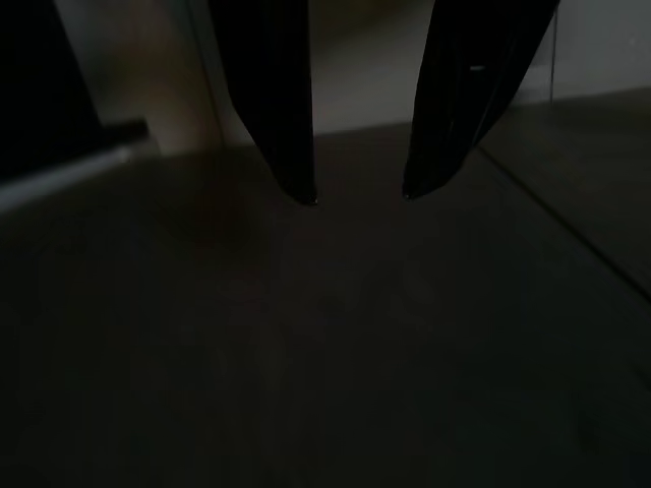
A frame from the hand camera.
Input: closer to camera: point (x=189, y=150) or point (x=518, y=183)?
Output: Point (x=518, y=183).
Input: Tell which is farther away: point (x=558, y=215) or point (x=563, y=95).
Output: Point (x=563, y=95).
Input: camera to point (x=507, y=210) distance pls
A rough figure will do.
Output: About 274 mm.
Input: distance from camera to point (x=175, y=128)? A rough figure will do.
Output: About 754 mm.
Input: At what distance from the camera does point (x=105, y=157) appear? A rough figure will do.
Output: About 720 mm.
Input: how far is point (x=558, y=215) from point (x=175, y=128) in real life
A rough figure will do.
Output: About 692 mm.
